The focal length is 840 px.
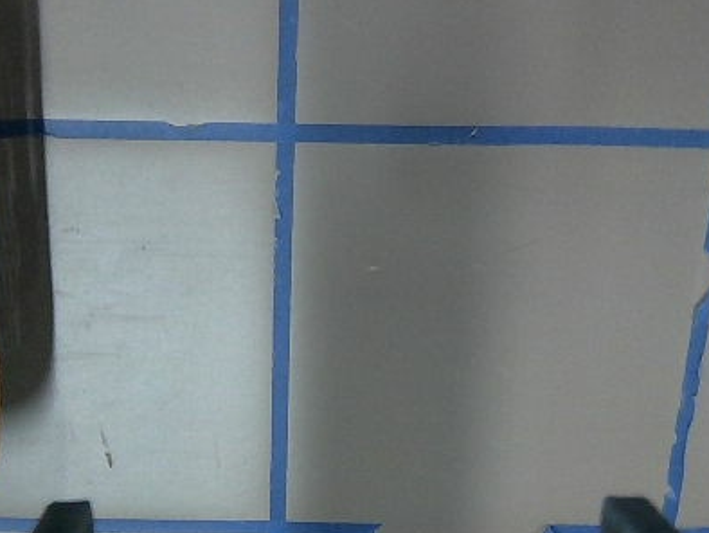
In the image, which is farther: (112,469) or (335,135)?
(112,469)

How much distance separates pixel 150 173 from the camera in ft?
1.49

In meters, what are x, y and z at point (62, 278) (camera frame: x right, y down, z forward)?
(-0.164, 0.006, 0.463)

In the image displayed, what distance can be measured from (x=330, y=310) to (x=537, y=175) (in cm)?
13.5

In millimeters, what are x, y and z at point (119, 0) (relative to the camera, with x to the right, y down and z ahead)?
(-122, -137, 436)

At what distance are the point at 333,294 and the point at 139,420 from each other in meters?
0.14

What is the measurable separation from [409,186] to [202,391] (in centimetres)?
16.7

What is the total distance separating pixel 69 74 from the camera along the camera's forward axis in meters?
0.44

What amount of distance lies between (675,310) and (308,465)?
0.23 metres

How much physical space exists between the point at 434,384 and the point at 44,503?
24.6cm

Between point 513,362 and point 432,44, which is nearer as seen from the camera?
point 432,44

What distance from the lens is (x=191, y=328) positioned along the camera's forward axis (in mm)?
475

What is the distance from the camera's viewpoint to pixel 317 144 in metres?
0.46

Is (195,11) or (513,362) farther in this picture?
(513,362)

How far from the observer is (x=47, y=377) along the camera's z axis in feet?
1.56

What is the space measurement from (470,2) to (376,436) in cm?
24.6

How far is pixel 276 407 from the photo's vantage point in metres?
0.49

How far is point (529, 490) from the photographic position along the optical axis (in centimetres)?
51.3

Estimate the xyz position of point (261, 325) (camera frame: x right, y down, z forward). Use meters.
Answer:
(-0.053, 0.033, 0.478)

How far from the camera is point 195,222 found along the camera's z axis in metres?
0.46

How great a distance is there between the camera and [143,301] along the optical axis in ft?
1.54
